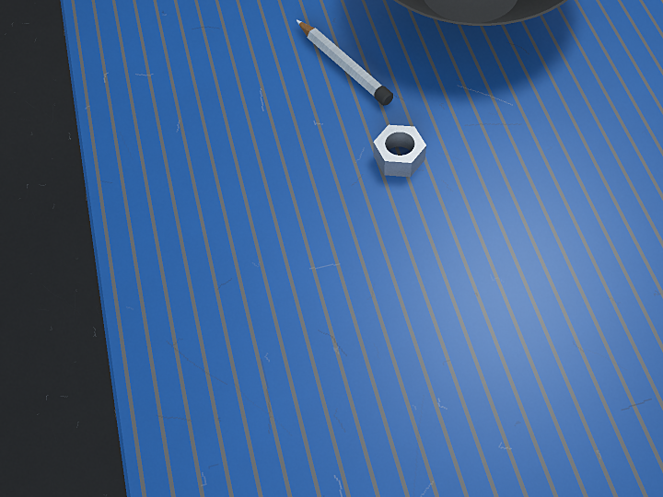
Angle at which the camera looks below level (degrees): 59
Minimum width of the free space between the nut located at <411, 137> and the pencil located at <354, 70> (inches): 1
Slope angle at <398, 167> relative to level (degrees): 89
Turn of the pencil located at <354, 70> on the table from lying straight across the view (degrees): 50
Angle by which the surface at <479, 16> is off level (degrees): 0
